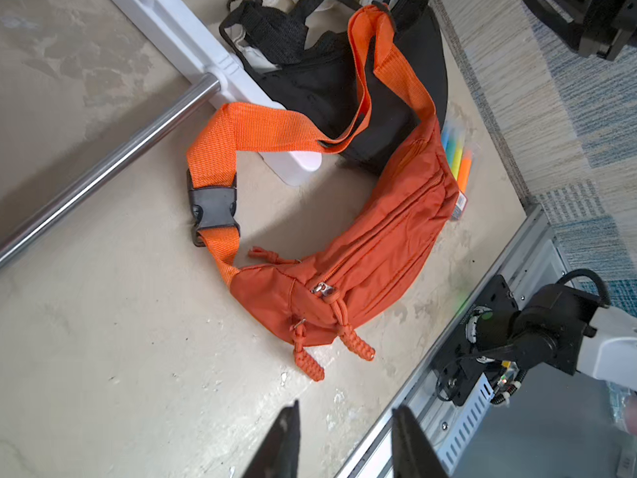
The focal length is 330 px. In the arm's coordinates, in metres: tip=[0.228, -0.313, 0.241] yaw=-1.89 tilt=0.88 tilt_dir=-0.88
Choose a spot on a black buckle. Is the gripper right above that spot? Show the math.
Black buckle: at (212, 202)
Where the gripper would land: (349, 425)
Offset right in the image ≈ -0.010 m
Offset up in the image ≈ 0.126 m
Image right, in the arm's axes = (cos(yaw), sin(yaw)) = (cos(-1.89), sin(-1.89)) = (-0.314, -0.949)
Image up, in the arm's axes = (-sin(yaw), cos(yaw)) = (0.949, -0.314)
Move = offset right × image right + offset up × image up = -0.010 × (-0.314, -0.949) + 0.126 × (0.949, -0.314) = (0.123, -0.030) m
New position = tip + move = (0.228, -0.313) + (0.123, -0.030) = (0.351, -0.343) m
Distance to move = √(0.123² + (-0.030)²) = 0.127 m
Lined up (within 0.02 m)? 0.127 ≥ 0.02, so no
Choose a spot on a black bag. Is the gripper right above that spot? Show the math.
Black bag: at (313, 85)
Where the gripper would land: (349, 425)
Offset right in the image ≈ 0.069 m, after correcting for the viewing angle (in raw pixels, the point is left of the landing spot)
Offset up in the image ≈ 0.249 m
Image right, in the arm's axes = (cos(yaw), sin(yaw)) = (cos(-1.89), sin(-1.89)) = (-0.314, -0.949)
Image up, in the arm's axes = (-sin(yaw), cos(yaw)) = (0.949, -0.314)
Move = offset right × image right + offset up × image up = 0.069 × (-0.314, -0.949) + 0.249 × (0.949, -0.314) = (0.215, -0.144) m
New position = tip + move = (0.228, -0.313) + (0.215, -0.144) = (0.443, -0.457) m
Distance to move = √(0.215² + (-0.144)²) = 0.259 m
Lined up (within 0.02 m)? 0.259 ≥ 0.02, so no
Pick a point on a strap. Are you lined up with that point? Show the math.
Strap: at (245, 128)
Where the gripper would land: (349, 425)
Offset right in the image ≈ 0.006 m, after correcting for the viewing angle (in raw pixels, the point is left of the landing spot)
Offset up in the image ≈ 0.183 m
Image right, in the arm's axes = (cos(yaw), sin(yaw)) = (cos(-1.89), sin(-1.89)) = (-0.314, -0.949)
Image up, in the arm's axes = (-sin(yaw), cos(yaw)) = (0.949, -0.314)
Move = offset right × image right + offset up × image up = 0.006 × (-0.314, -0.949) + 0.183 × (0.949, -0.314) = (0.172, -0.063) m
New position = tip + move = (0.228, -0.313) + (0.172, -0.063) = (0.400, -0.376) m
Distance to move = √(0.172² + (-0.063)²) = 0.183 m
Lined up (within 0.02 m)? 0.183 ≥ 0.02, so no
